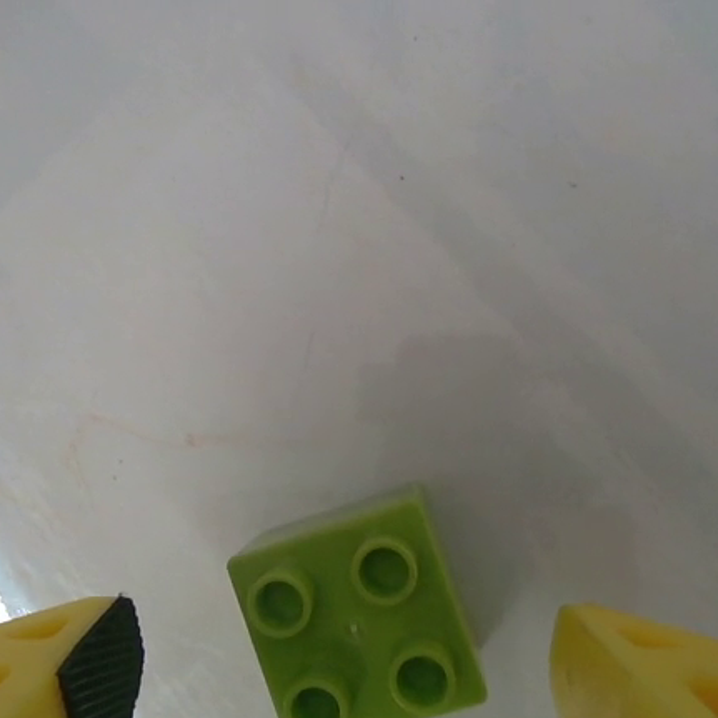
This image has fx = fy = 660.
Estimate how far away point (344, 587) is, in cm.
9.8
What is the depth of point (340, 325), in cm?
11.6
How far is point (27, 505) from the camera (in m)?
0.125
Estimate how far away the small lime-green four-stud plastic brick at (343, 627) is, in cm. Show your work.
Actual size ≈ 3.2 cm
Edges: (257, 655), (455, 592)
Apparent size = sqrt((455 - 257)^2 + (655 - 592)^2) = 208 px
Depth = focal length * actual size / apparent size = 660 * 3.2 / 208 = 10.2 cm
